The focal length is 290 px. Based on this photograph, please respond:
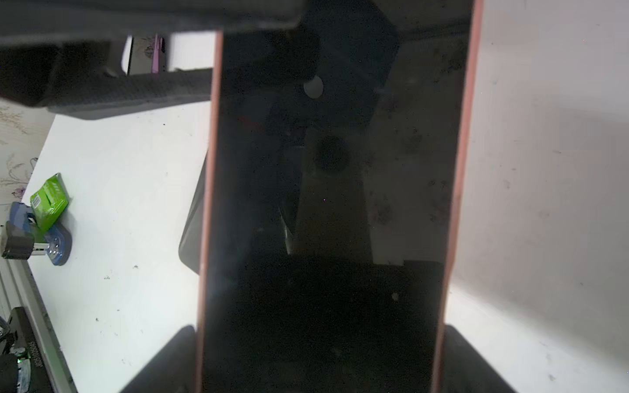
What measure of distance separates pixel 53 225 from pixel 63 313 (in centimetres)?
11.6

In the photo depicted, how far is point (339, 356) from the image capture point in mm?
96

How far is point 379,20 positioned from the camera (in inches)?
3.01

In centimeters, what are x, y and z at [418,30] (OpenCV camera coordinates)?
(2.8, -4.2, 7.7)

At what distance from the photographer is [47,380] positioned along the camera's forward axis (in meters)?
0.360

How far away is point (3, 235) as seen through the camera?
0.373 metres

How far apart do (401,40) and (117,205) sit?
14.77 inches

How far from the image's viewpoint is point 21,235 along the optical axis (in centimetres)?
37.0

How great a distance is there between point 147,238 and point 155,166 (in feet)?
0.239

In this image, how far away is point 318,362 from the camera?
0.096 meters

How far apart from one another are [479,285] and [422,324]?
82 mm

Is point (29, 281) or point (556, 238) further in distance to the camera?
point (29, 281)

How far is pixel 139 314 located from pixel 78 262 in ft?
0.509

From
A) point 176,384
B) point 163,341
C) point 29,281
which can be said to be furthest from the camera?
point 29,281

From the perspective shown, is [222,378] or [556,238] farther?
[556,238]

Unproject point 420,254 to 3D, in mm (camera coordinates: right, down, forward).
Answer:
(32, 16, 91)

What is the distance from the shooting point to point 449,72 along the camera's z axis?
7.9 centimetres

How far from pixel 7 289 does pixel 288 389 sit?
0.621m

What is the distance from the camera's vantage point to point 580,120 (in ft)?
0.466

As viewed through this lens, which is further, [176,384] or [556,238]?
[556,238]

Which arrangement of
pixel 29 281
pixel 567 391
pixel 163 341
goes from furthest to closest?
pixel 29 281 → pixel 163 341 → pixel 567 391

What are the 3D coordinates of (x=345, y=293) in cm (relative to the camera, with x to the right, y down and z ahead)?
(0.9, 2.8, 9.4)

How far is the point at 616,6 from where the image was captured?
140 millimetres
